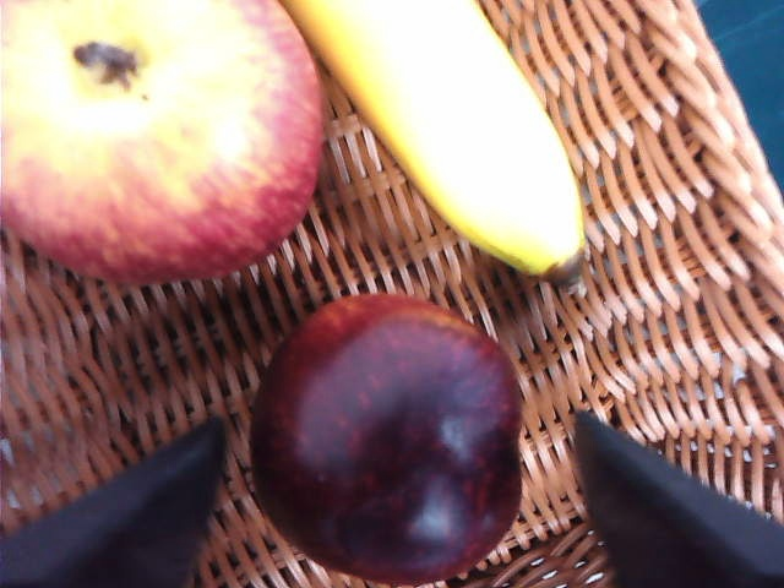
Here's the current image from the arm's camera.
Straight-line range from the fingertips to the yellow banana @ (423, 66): 8.2 centimetres.
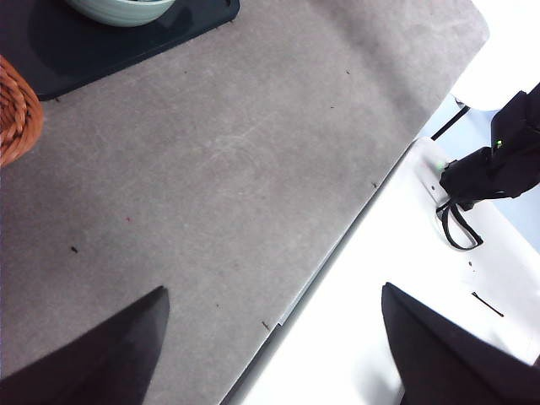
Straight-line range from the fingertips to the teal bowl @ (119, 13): 28.4 centimetres.
